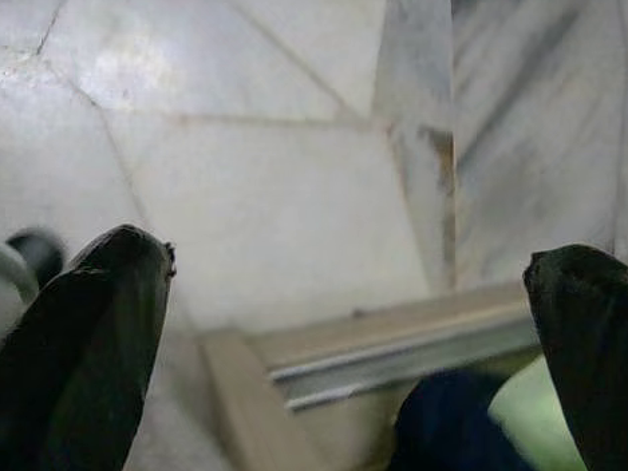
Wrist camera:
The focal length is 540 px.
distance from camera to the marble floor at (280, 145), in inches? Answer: 25.4 in.
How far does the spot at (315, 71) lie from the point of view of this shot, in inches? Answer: 25.4 in.
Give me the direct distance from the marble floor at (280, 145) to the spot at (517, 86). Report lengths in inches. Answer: 14.0 in.
